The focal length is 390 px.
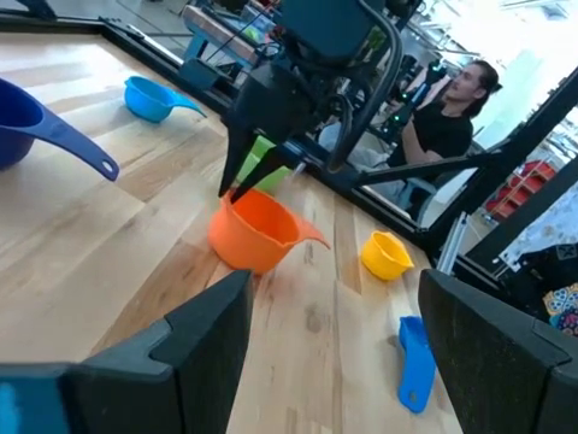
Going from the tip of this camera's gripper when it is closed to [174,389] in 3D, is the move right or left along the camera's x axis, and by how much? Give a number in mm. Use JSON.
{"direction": "left", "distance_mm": 32}

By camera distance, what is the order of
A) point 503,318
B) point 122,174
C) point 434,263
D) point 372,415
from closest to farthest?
point 503,318
point 372,415
point 122,174
point 434,263

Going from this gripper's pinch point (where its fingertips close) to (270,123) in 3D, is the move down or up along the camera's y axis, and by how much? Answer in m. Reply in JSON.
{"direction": "up", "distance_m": 0.092}

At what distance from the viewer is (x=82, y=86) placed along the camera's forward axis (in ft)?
1.651

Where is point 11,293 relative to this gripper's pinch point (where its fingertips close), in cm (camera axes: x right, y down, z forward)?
(-18.2, 2.6, 13.2)

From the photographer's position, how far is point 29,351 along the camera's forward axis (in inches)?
8.66

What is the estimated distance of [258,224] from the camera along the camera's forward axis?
42.5 cm

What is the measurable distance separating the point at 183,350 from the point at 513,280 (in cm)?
95.5

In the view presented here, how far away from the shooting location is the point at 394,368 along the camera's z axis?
402 millimetres

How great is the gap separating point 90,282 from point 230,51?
162.9 cm

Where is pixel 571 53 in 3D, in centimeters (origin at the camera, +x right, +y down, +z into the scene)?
(284.9, -164.8, 378.5)

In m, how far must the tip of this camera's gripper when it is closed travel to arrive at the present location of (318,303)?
0.320

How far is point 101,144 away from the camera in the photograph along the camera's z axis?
1.392ft

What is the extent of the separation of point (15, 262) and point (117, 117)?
0.280 m

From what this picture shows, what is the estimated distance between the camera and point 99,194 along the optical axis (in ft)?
1.173

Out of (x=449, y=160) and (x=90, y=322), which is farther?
(x=449, y=160)

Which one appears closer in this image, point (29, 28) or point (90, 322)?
point (90, 322)

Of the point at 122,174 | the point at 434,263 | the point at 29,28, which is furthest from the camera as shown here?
the point at 434,263

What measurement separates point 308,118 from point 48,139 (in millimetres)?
199

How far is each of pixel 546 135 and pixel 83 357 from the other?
77.0cm

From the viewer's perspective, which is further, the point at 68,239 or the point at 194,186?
the point at 194,186

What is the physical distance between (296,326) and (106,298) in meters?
0.170

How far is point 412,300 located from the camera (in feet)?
1.850

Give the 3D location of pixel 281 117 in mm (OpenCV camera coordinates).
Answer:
(-6, -76, 300)

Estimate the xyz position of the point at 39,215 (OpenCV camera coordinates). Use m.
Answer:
(-0.188, -0.001, 0.299)

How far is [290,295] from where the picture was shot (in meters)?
0.403

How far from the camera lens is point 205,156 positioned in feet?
1.805
